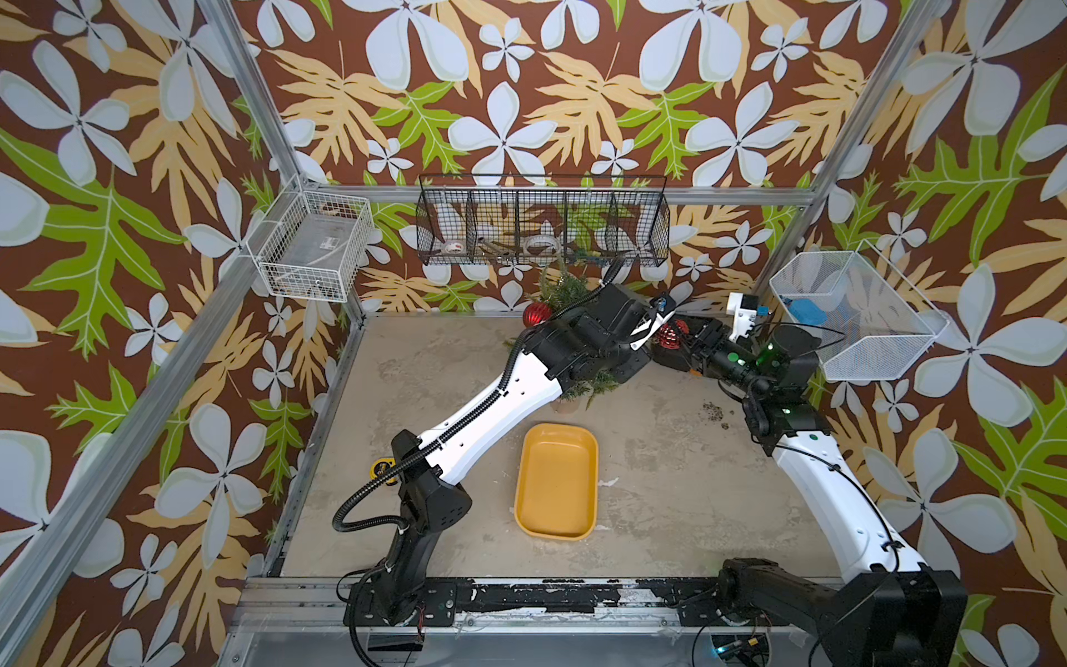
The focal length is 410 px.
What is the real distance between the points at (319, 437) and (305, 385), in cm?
13.7
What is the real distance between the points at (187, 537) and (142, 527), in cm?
8.6
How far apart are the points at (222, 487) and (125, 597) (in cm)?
20.0
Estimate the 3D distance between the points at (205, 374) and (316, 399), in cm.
38.3
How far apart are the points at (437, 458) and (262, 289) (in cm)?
58.9
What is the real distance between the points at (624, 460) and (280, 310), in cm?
84.0
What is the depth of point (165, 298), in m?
0.60
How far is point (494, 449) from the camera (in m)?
0.51
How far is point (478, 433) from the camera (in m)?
0.48
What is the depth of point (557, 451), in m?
0.94
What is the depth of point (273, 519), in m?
0.86
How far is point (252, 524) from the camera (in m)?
0.80
